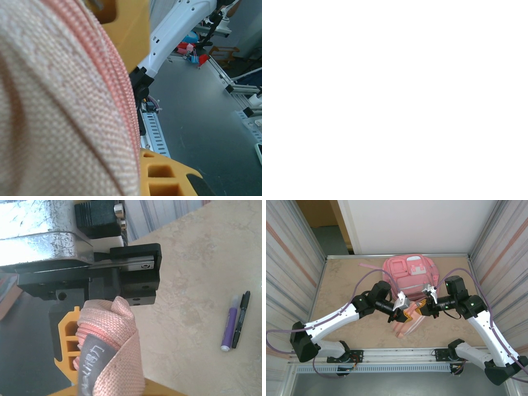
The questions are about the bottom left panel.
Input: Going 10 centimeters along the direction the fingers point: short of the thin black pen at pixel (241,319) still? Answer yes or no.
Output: yes
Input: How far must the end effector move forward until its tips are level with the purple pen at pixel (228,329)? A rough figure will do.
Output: around 26 centimeters
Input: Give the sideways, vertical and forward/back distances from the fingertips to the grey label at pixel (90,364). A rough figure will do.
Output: 1 centimeter left, 3 centimeters up and 2 centimeters back
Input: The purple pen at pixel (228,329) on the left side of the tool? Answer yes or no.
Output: no
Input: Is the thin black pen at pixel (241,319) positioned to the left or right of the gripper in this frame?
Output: right
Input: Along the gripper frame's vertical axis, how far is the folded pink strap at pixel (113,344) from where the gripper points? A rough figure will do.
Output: 4 centimeters up
